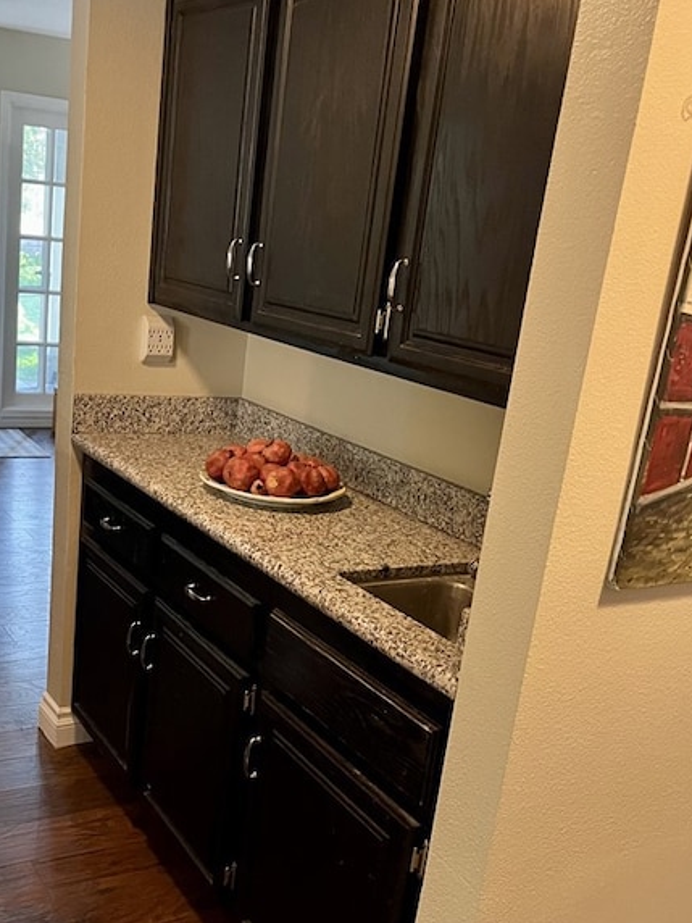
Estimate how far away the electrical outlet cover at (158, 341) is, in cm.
281.8
